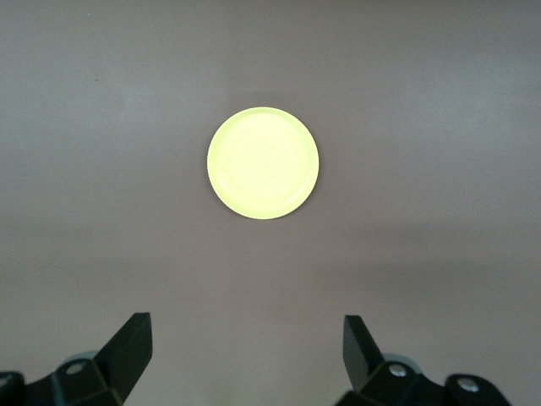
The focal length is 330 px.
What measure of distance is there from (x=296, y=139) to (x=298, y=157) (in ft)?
0.101

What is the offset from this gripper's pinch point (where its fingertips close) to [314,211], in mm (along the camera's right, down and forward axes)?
(84, -47, 402)

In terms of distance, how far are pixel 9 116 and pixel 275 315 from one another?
1.886 ft

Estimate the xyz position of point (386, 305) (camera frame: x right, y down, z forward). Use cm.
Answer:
(20.4, 18.1, 58.2)

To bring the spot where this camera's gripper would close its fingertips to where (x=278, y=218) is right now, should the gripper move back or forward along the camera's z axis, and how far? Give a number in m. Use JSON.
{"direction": "forward", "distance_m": 0.404}

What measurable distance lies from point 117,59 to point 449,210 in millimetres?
614

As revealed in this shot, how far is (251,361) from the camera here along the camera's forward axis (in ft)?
1.975

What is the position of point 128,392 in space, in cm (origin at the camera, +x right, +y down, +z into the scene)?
(-5.5, 7.2, 12.4)

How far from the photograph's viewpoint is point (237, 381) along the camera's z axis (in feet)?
1.997

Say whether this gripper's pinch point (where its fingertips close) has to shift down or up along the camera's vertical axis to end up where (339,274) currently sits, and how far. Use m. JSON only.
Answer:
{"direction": "down", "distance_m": 0.064}

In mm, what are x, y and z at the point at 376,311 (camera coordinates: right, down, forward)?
(186, 192, 584)

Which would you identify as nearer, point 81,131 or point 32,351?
point 81,131

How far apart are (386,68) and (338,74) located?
0.079 meters

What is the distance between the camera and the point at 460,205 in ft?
1.829

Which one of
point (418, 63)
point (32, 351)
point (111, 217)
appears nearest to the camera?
point (418, 63)

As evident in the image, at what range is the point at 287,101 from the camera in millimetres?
540

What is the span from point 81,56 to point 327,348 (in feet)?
2.166

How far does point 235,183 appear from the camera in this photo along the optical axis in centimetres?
55.7

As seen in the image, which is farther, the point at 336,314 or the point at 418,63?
the point at 336,314

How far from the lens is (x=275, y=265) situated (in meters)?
0.579

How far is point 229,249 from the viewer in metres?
0.578

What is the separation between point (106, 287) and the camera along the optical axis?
59.3 centimetres

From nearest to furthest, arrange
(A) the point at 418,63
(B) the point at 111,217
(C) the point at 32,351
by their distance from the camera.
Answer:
(A) the point at 418,63 < (B) the point at 111,217 < (C) the point at 32,351

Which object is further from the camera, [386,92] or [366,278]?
[366,278]

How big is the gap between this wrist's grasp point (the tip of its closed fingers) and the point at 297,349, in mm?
483

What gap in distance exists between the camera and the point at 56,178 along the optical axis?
0.567 meters

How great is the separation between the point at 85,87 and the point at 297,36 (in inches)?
14.21
